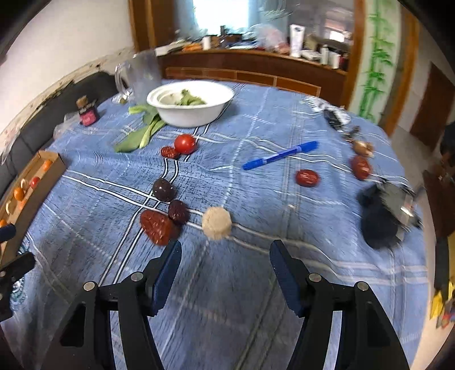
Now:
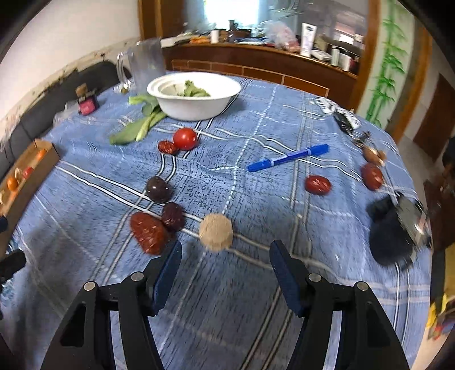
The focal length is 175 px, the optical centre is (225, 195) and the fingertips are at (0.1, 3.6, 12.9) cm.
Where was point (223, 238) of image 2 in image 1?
[223, 228]
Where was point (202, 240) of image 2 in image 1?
[204, 231]
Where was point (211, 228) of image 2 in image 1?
[212, 220]
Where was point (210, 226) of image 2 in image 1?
[211, 218]
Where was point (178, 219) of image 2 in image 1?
[183, 214]
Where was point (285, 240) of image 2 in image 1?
[279, 229]
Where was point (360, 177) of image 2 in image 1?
[349, 168]
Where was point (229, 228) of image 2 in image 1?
[228, 219]
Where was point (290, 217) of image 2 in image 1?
[283, 208]
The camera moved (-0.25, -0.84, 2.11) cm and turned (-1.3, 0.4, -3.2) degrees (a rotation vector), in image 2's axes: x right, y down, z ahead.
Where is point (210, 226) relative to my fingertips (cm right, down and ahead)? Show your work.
In image 1: (211, 218)
Lens distortion: small
Without the rotation = (211, 218) rotated by (1.3, -0.4, 3.2) degrees = (209, 213)
Parallax in y = 213 − 226 = -13 px
Pixels from centre = 213 − 195 = 18 px
Depth = (focal length × move down − pixels from centre × move ahead) ÷ parallax = (175 × (-0.84) − 18 × 2.11) ÷ (-13) = (-147 − 37.98) ÷ (-13) = -184.98 ÷ (-13) = 14.2 cm
Right of the camera = (x − centre x) × depth ÷ focal length = (210 − 225) × 14.2 ÷ 175 = -1.2 cm
Down from the camera = (y − centre y) × depth ÷ focal length = (226 − 195) × 14.2 ÷ 175 = 2.5 cm
Offset = (right, down, depth) − fingertips = (-1.2, 2.5, 14.2) − (0.1, 3.6, 12.9) = (-1.3, -1.1, 1.3) cm
Between the fingers? no
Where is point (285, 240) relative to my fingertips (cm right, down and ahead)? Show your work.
In image 1: (279, 229)
Lens distortion: too large to triangulate
Depth by eye ≈ 13.6 cm
Right of the camera ≈ 5.0 cm
Down from the camera ≈ 3.7 cm
Offset = (right, down, depth) − fingertips = (5.0, 3.7, 13.6) − (0.1, 3.6, 12.9) = (4.9, 0.1, 0.7) cm
Between the fingers? maybe
